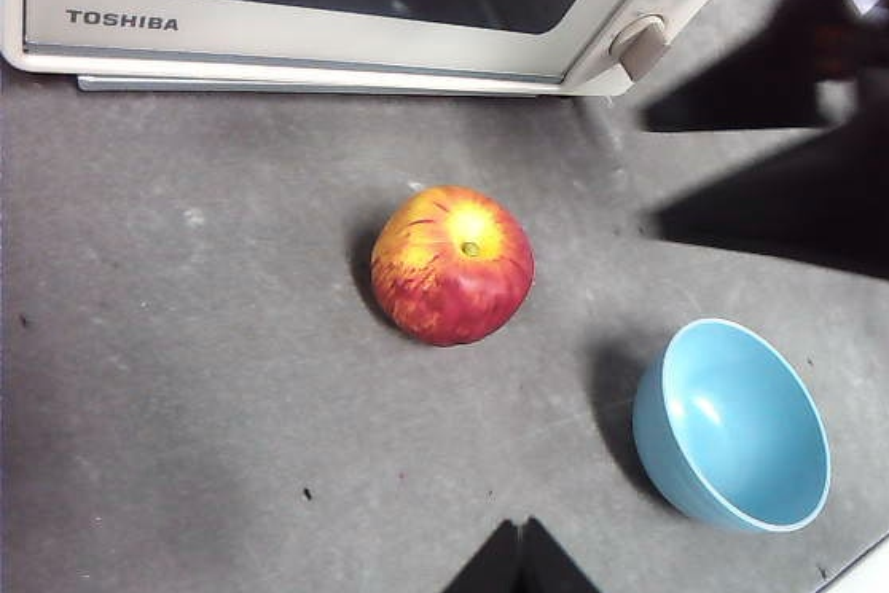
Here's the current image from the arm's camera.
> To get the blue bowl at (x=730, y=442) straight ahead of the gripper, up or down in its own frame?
down
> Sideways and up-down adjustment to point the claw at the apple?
left by 3 centimeters; up by 0 centimeters
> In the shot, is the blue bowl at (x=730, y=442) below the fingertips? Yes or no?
no
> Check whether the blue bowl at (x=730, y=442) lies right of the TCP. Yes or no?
yes
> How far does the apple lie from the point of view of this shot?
32 centimeters
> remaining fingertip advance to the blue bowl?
30 centimeters
